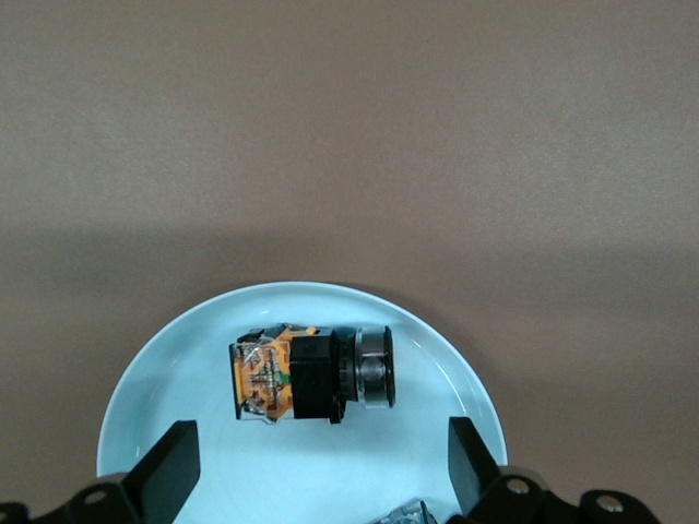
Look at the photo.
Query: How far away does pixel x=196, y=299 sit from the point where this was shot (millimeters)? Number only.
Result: 202
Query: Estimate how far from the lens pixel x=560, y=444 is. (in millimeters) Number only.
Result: 203
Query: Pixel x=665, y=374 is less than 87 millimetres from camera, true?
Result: no
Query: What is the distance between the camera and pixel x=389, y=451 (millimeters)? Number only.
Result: 204
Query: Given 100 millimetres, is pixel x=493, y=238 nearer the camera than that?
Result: no
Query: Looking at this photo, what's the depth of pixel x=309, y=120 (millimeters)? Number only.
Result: 189
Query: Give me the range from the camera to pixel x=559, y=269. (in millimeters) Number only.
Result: 193
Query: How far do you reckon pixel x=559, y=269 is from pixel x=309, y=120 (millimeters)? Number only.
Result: 132
